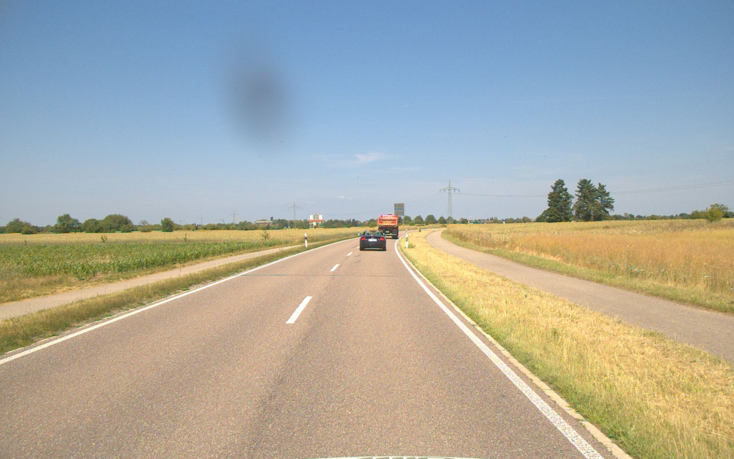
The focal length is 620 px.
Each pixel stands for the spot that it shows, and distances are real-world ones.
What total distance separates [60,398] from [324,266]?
18626mm

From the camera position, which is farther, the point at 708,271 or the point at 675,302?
the point at 708,271

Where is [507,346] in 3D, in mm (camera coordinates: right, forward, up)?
(1893, 8338, -1497)

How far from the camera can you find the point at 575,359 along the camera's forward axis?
7204mm

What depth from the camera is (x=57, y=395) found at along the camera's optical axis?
5.68 meters

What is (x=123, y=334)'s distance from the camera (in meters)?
8.89

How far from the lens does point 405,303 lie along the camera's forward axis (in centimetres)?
1281

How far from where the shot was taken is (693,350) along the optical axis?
855cm

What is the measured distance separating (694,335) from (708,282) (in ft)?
24.1

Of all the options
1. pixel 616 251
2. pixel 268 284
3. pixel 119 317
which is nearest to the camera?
pixel 119 317

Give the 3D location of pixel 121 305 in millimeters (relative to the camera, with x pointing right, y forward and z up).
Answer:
(-4722, 12000, -1387)

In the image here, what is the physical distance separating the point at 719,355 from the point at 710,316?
505 cm

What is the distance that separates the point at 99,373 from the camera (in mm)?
6658

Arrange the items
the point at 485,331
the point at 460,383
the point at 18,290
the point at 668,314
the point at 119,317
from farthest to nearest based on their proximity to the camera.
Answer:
1. the point at 18,290
2. the point at 668,314
3. the point at 119,317
4. the point at 485,331
5. the point at 460,383

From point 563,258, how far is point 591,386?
2589 cm

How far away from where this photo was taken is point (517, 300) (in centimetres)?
1398

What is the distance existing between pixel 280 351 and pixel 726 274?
1362 centimetres

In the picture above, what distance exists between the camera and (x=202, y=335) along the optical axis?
882 cm

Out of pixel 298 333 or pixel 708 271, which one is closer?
pixel 298 333

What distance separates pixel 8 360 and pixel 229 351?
2463mm

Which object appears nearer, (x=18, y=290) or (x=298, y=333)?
(x=298, y=333)

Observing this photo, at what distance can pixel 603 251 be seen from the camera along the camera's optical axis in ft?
87.4

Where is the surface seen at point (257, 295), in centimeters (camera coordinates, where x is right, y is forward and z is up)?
(-245, 1391, -141)
